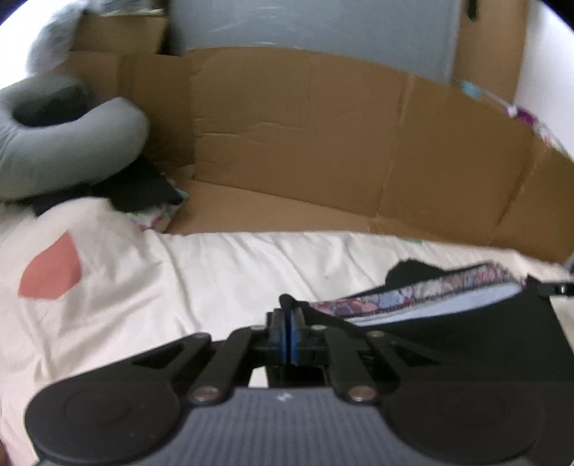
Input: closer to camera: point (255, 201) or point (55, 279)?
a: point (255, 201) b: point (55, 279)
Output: b
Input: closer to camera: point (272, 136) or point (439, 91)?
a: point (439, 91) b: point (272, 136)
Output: a
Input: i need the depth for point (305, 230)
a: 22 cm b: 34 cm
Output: b
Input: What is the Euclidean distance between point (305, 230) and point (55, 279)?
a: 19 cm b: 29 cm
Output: b
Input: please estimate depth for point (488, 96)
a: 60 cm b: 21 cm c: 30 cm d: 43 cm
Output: c
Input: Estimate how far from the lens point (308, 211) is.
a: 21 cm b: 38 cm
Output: b
